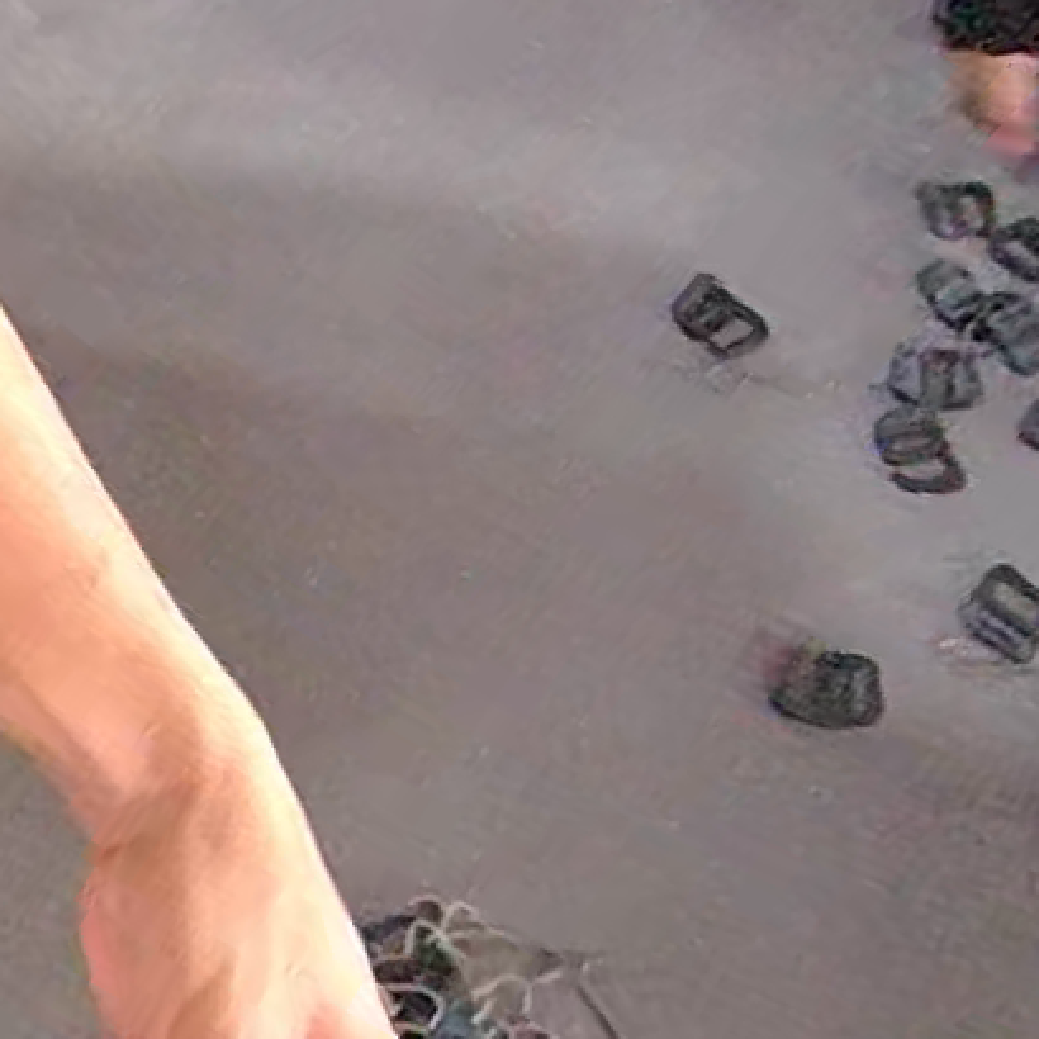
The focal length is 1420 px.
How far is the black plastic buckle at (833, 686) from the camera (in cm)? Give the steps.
Edge pixels: (768, 689), (884, 689)
Actual size ≈ 3.7 cm
Size in pixels = 884 - 768 = 116 px
Distance = focal length × actual size / size in pixels = 1420 × 3.7 / 116 = 45.3 cm
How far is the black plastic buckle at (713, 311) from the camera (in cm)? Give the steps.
Edge pixels: (681, 289), (753, 351)
Actual size ≈ 3.5 cm
Size in pixels = √((753 - 681)² + (351 - 289)²) = 95 px
Distance = focal length × actual size / size in pixels = 1420 × 3.5 / 95 = 52.3 cm
